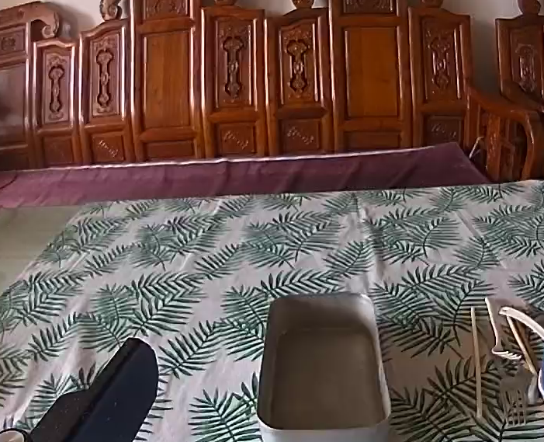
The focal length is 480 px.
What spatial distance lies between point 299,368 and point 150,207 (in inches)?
22.61

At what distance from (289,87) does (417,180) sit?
0.56m

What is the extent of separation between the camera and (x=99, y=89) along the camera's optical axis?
1.64 meters

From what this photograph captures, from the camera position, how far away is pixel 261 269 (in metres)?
0.73

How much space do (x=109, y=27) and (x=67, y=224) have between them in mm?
970

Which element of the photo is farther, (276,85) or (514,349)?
(276,85)

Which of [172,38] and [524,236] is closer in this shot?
[524,236]

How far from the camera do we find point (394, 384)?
489 millimetres

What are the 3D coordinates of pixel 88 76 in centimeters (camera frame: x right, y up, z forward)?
(-69.6, 52.1, 163.3)

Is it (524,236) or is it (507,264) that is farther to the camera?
(524,236)

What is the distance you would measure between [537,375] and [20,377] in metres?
0.63

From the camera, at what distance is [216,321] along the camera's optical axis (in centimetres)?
62.5

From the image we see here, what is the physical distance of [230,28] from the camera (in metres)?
1.54

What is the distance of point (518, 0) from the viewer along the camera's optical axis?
55.59 inches

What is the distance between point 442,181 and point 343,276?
0.71m

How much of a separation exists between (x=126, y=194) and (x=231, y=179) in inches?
12.59

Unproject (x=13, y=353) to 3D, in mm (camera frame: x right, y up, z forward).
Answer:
(-363, -180, 576)

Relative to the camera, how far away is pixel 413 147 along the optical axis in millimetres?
1558

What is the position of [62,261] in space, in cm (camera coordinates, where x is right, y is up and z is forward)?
(-37.9, -7.3, 80.0)

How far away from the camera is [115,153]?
1673mm

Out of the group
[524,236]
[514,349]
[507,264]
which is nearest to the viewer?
[514,349]

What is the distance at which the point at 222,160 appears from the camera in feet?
5.15

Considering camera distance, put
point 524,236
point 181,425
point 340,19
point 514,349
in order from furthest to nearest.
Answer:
point 340,19, point 524,236, point 514,349, point 181,425
